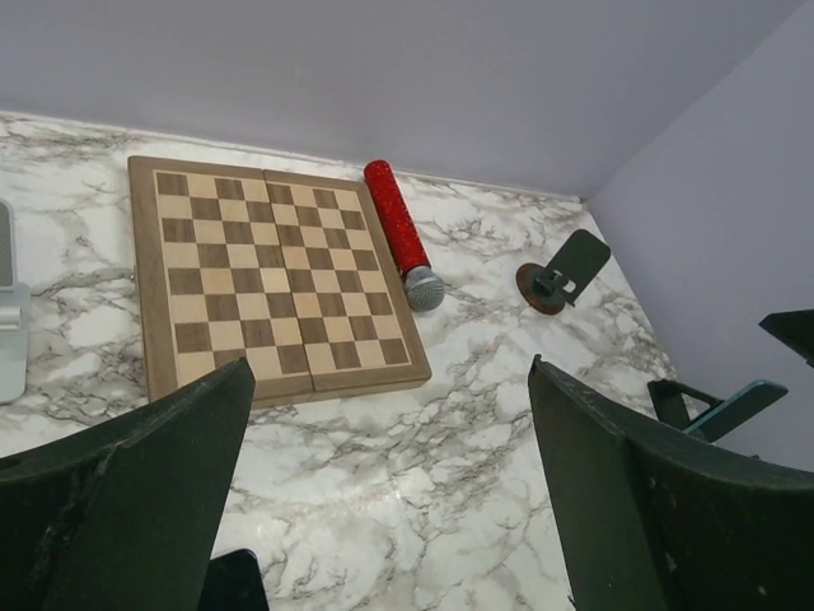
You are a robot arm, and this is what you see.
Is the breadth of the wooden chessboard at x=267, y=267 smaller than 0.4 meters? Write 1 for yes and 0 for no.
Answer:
1
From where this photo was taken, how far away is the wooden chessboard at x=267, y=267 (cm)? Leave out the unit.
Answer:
53.3
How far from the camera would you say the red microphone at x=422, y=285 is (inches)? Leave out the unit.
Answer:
23.9
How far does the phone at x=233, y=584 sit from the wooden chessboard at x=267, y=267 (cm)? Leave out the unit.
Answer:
29.9
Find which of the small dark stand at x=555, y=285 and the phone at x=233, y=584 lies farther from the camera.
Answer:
small dark stand
